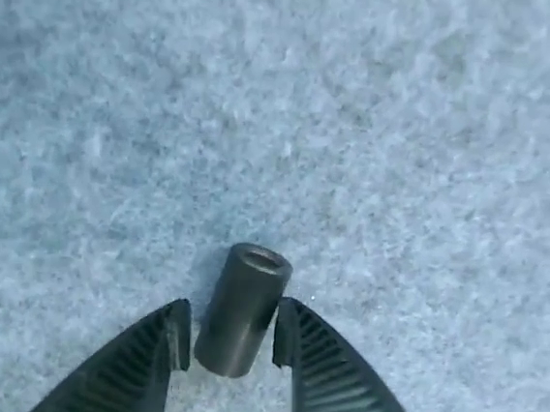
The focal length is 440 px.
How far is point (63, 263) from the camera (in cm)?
13.0
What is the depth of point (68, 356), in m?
0.14
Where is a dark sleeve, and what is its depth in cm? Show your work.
Position in the image: (242, 309)
Opposite edges: (215, 372), (266, 249)
Size in pixels = √((266 − 215)² + (372 − 249)²) = 133 px
Real size ≈ 3.6 cm
Depth = focal length × real size / size in pixels = 440 × 3.6 / 133 = 11.9 cm
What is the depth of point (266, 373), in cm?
14.2
